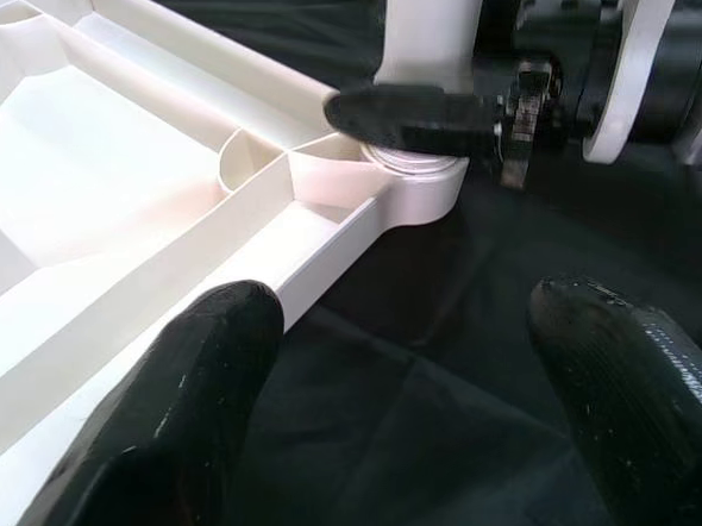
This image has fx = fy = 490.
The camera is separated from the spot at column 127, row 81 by 0.28 meters.
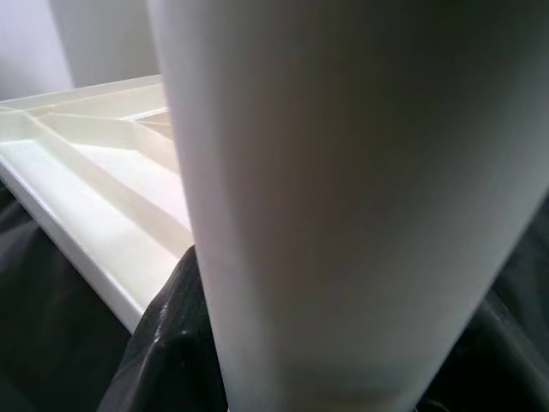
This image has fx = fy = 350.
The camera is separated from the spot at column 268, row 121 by 0.05 meters.
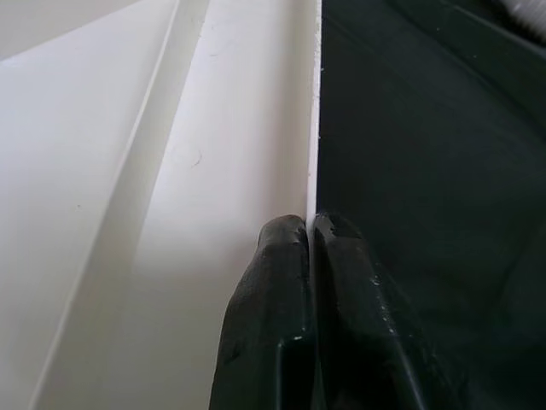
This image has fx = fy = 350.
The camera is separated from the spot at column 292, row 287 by 0.06 meters.
